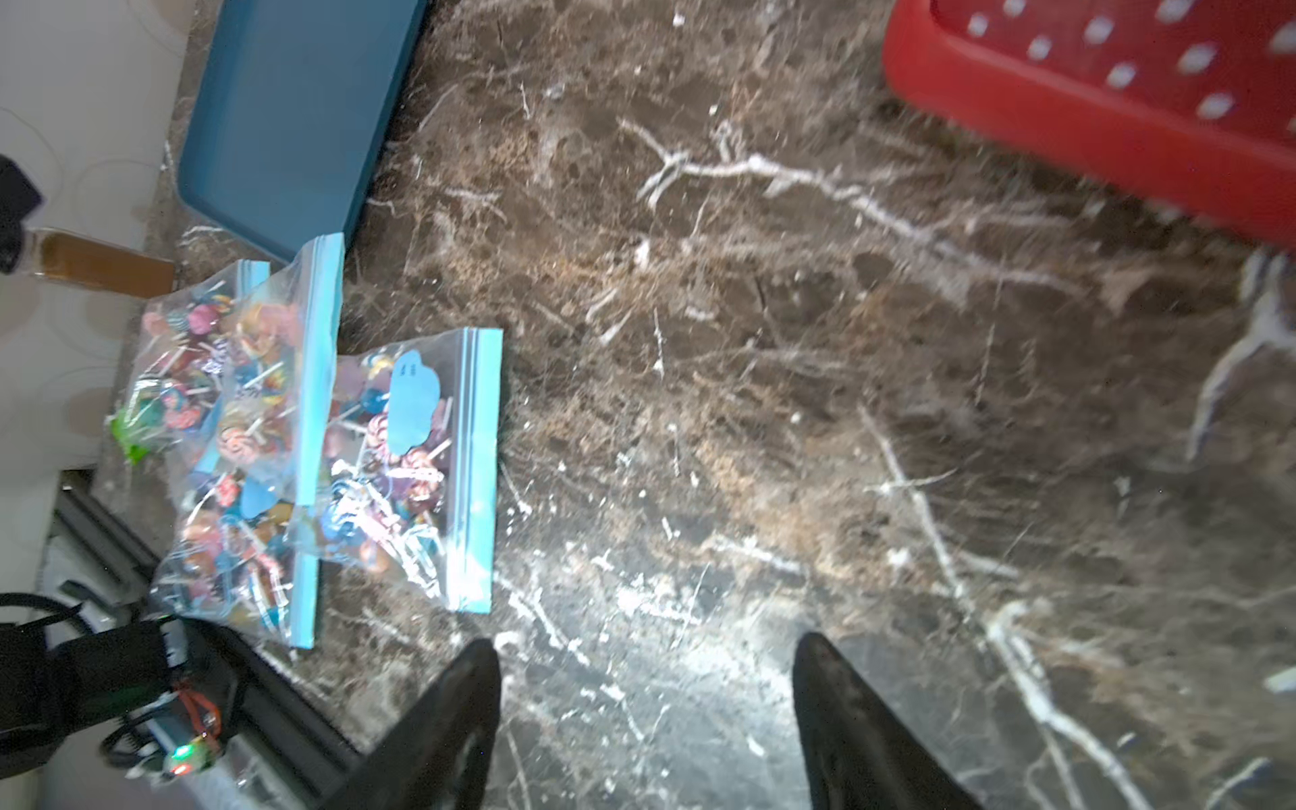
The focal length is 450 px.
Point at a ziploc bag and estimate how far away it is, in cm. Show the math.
Pixel: (402, 518)
Endpoints: (391, 575), (403, 342)
Size in the image = sqrt((403 - 391)^2 + (575 - 342)^2) = 233 px
True size: about 14.1 cm
Distance from the camera = focal length * true size / size in the image = 450 * 14.1 / 233 = 27.2 cm
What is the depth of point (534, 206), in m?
0.278
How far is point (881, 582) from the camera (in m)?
0.193
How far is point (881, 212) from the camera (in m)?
0.202
